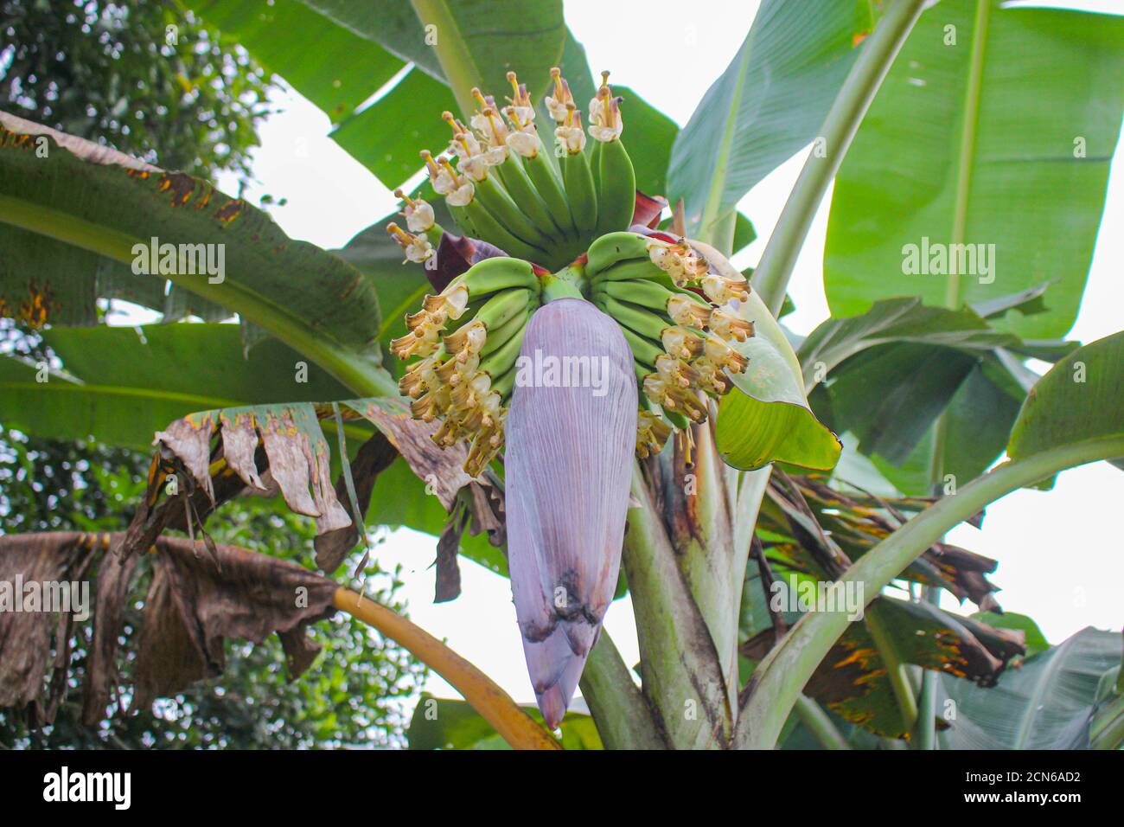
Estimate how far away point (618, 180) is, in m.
1.18
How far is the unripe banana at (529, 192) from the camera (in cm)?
118.2
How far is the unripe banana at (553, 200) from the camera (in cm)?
117.7
